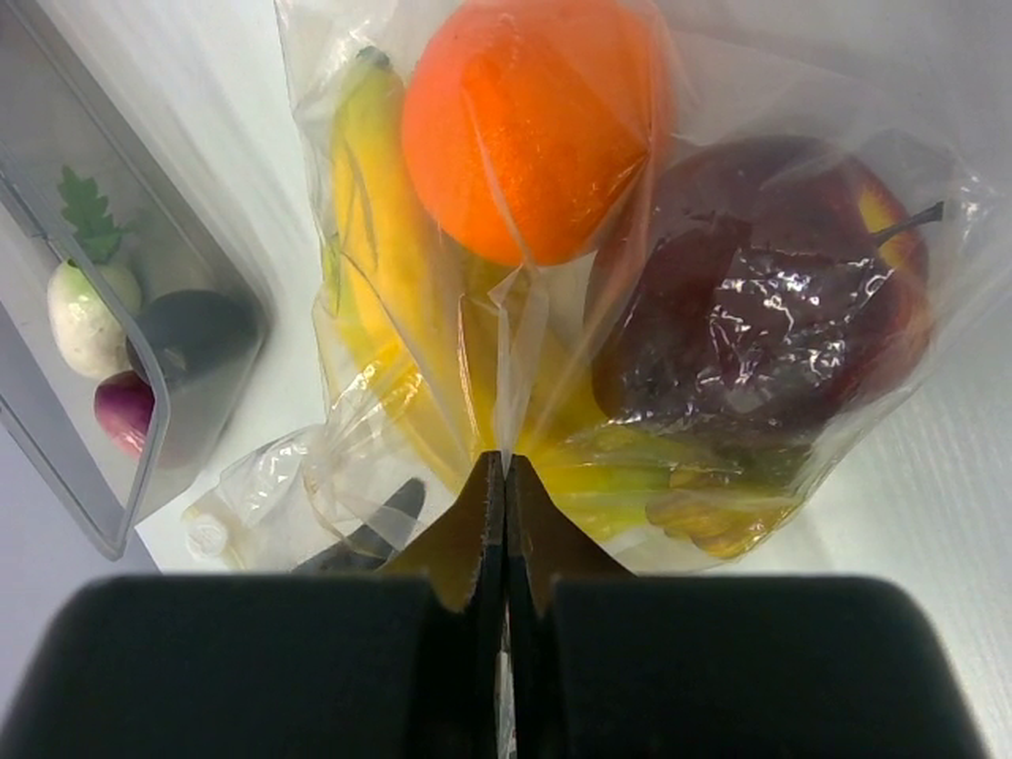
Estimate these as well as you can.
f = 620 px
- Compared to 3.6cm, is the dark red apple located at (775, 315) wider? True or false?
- true
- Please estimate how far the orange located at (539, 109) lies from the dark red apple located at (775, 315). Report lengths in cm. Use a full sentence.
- In the real scene, the orange located at (539, 109) and the dark red apple located at (775, 315) are separated by 8.1cm, point to point.
